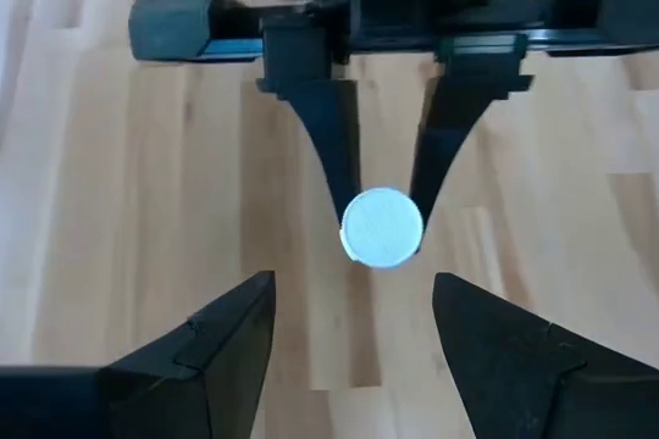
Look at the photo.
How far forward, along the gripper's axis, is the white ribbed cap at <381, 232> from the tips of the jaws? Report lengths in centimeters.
1.7 centimeters

